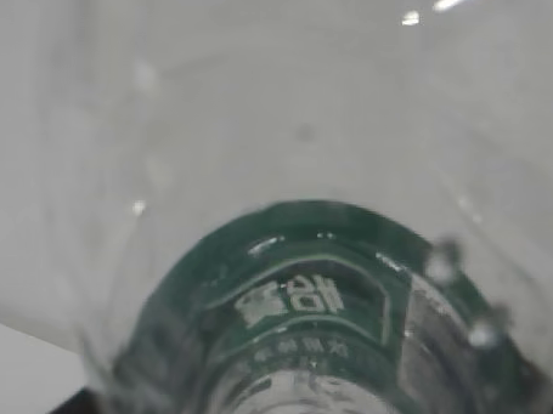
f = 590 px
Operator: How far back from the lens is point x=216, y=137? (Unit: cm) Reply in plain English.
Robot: The distance from the camera to point x=216, y=137 is 38.3cm.
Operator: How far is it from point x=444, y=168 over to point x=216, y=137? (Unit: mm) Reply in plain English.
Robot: Between point x=444, y=168 and point x=216, y=137, the distance is 150mm.
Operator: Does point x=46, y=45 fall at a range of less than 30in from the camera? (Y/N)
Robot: Y
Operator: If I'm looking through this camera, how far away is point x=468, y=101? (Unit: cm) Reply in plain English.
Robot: In camera coordinates, point x=468, y=101 has a depth of 37.8cm.
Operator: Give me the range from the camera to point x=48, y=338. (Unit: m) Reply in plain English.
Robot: The camera sees point x=48, y=338 at a depth of 0.516m.
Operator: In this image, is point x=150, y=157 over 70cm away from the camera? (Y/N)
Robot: N
